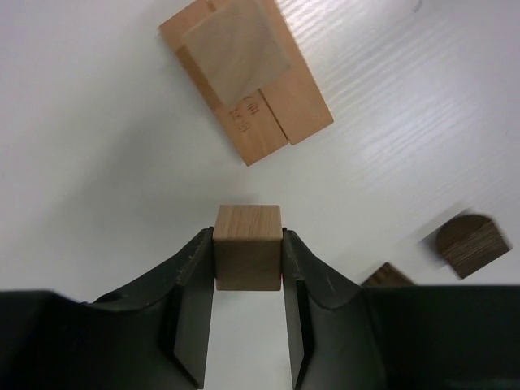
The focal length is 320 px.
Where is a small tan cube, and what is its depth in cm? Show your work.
Location: (248, 231)
Edges: (247, 205), (247, 290)
Size in pixels = 290 - 205 = 85 px
Actual size ≈ 3.8 cm
Distance = focal length * actual size / size in pixels = 320 * 3.8 / 85 = 14.3 cm
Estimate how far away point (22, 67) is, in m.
0.152
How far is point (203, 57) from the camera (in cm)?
11.6
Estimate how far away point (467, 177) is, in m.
0.189
